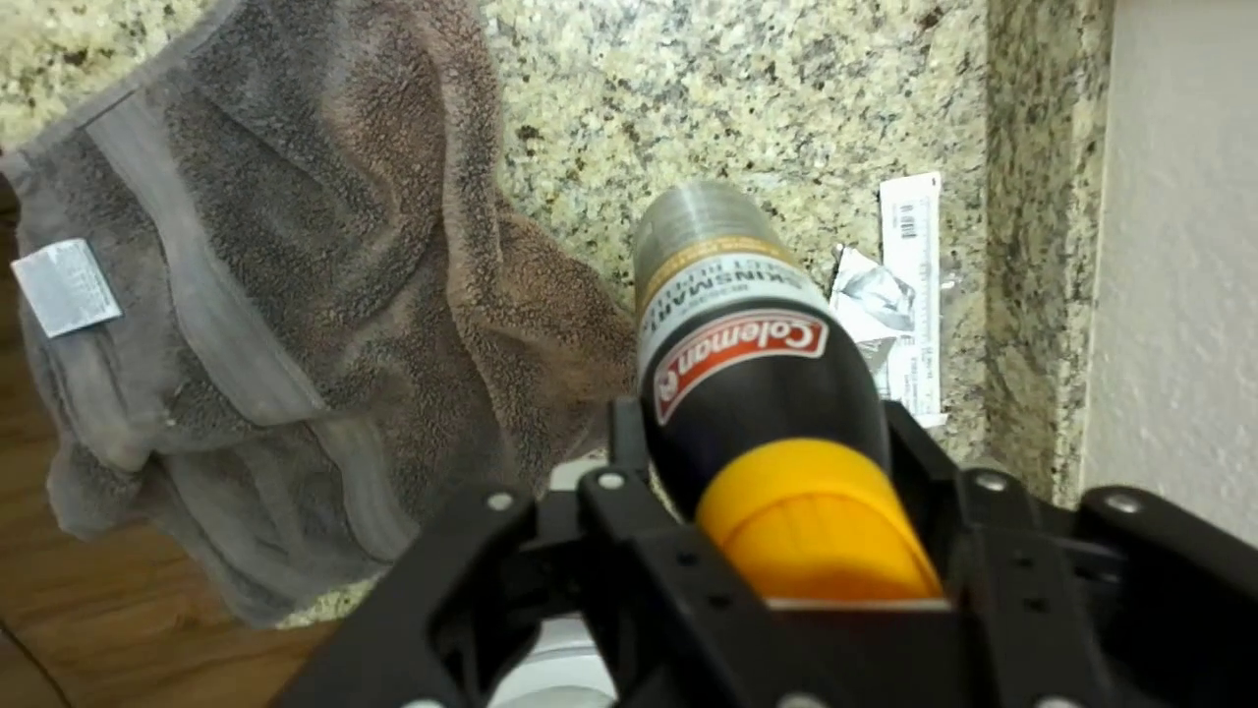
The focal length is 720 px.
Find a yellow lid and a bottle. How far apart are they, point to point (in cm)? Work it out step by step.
Yellow lid: pixel (816, 510), depth: about 11.1 cm
Bottle: pixel (747, 343), depth: about 14.6 cm
Offset in the image plane: about 2.7 cm
Depth offset = 14.6 - 11.1 = 3.5 cm
Straight-line distance = sqrt(offset in the image plane^2 + depth offset^2) = sqrt(2.7^2 + 3.5^2) = 4.4 cm
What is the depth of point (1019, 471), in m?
0.489
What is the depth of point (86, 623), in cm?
153.9
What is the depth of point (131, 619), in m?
1.548
